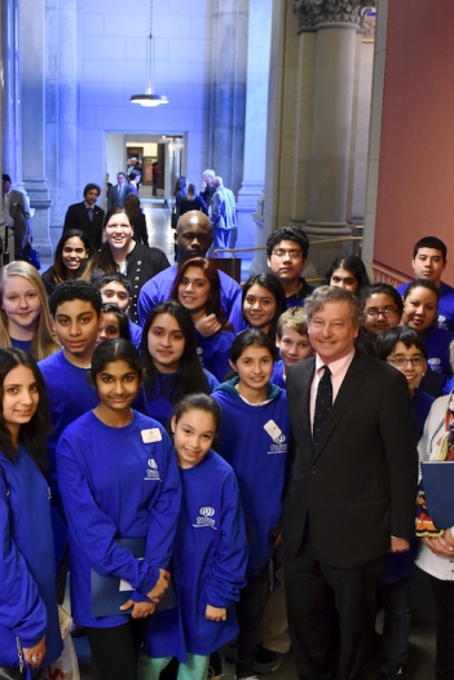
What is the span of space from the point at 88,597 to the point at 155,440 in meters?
0.56

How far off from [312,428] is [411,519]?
48cm

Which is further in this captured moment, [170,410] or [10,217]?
[10,217]

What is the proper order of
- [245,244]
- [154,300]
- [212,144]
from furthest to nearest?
[212,144] → [245,244] → [154,300]

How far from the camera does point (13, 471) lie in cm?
276

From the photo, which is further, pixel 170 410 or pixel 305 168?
pixel 305 168

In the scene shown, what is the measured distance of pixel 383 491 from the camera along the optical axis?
3.34 m

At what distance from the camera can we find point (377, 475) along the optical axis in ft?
11.0

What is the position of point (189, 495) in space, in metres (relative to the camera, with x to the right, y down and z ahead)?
(-0.14, 0.56, 3.22)

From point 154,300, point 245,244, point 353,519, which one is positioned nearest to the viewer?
point 353,519

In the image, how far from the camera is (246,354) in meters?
3.43

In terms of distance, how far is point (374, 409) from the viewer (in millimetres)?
3265

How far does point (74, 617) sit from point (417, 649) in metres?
1.91

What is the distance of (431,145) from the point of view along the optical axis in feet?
21.1

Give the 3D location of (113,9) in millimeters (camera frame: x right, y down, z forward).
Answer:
(-2859, -8295, 22357)

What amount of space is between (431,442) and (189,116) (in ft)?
68.8

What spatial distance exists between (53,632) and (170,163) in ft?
72.0

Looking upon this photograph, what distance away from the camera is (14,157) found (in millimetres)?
18327

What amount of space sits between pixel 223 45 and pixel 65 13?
3.92 m

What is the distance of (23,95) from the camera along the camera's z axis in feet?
62.0

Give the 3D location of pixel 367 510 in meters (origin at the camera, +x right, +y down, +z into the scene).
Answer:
(0.51, 0.62, 3.32)

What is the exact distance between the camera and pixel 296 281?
17.3 ft
